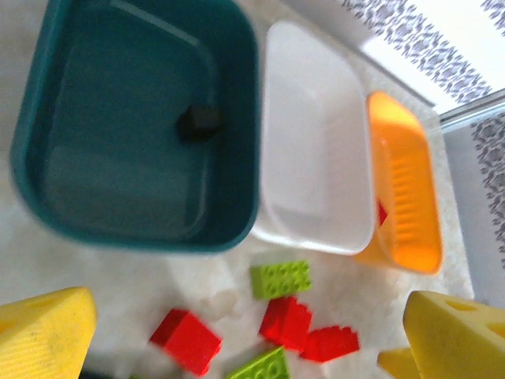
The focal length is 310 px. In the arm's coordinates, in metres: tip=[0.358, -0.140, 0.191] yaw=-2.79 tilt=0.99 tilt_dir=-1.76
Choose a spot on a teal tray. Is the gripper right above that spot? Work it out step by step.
Teal tray: at (246, 118)
Going straight down, the gripper lands at: (100, 303)
Offset right in the picture: about 0.085 m
Offset up in the picture: about 0.159 m
Picture right, in the arm's axes = (cos(yaw), sin(yaw)) = (cos(-2.79), sin(-2.79)) = (-0.939, -0.344)
Picture up, in the arm's axes = (-sin(yaw), cos(yaw)) = (0.344, -0.939)
Move = offset right * picture right + offset up * picture up = 0.085 * (-0.939, -0.344) + 0.159 * (0.344, -0.939) = (-0.025, -0.179) m
Goal = tip + move = (0.358, -0.140) + (-0.025, -0.179) = (0.333, -0.319) m
Length of the move = sqrt((-0.025)^2 + (-0.179)^2) = 0.181 m
Lined up (within 0.02 m)? 0.181 >= 0.02, so no
